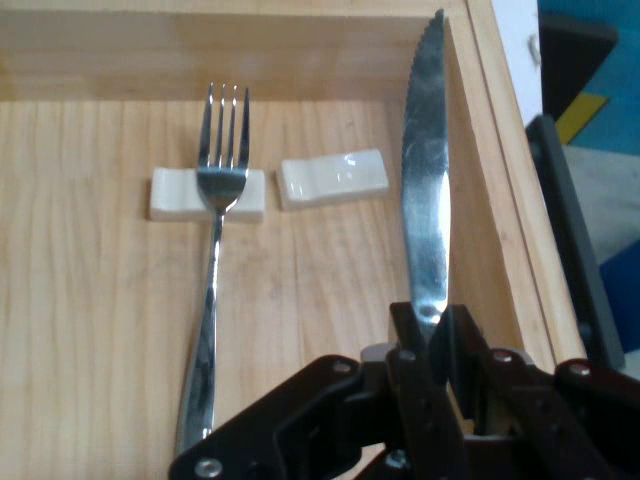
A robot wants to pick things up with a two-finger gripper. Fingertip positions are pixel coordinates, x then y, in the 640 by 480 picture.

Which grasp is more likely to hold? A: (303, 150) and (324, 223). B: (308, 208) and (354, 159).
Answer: A

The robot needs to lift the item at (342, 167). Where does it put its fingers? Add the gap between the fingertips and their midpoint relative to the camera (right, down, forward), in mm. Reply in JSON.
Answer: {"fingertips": [[323, 150], [340, 217]], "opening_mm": 54, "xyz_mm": [8, -39, 426]}

